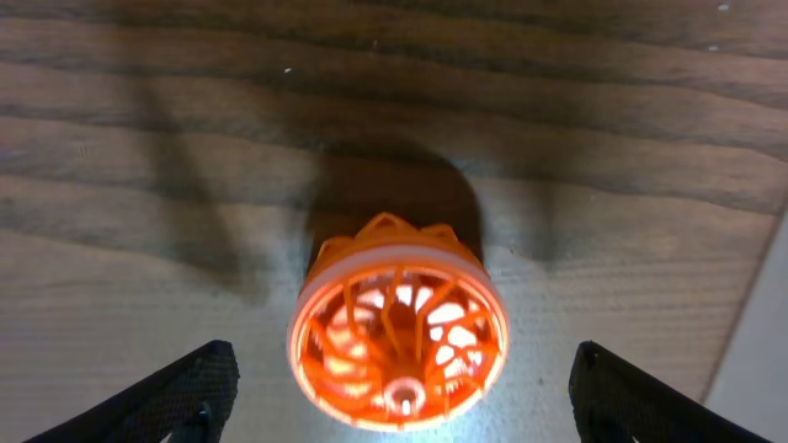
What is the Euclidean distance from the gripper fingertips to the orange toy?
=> 14 millimetres.
